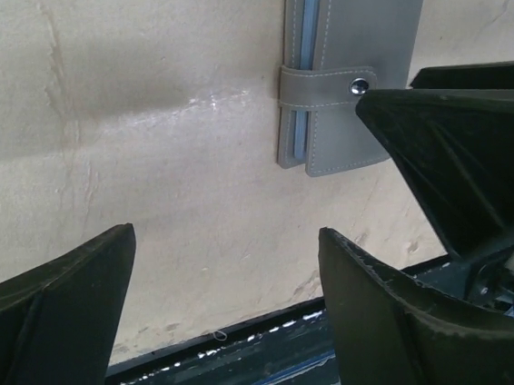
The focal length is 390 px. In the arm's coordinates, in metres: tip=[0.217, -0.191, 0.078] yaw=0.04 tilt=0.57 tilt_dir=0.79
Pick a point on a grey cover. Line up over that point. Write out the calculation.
Grey cover: pixel (369, 3)
Where the gripper would land: (172, 161)
Gap right in the picture: about 0.101 m
Gap up in the picture: about 0.076 m
Picture right, in the arm's axes = (cos(yaw), sin(yaw)) = (cos(0.04), sin(0.04)) = (0.999, 0.040)
Picture up, in the arm's axes = (-sin(yaw), cos(yaw)) = (-0.040, 0.999)
Move = gap right * picture right + gap up * picture up = 0.101 * (0.999, 0.040) + 0.076 * (-0.040, 0.999) = (0.098, 0.080) m
Goal = tip + move = (0.217, -0.191) + (0.098, 0.080) = (0.315, -0.111) m
Length of the move = sqrt(0.098^2 + 0.080^2) = 0.127 m
Lined up before the move (within 0.02 m)? 0.127 >= 0.02, so no
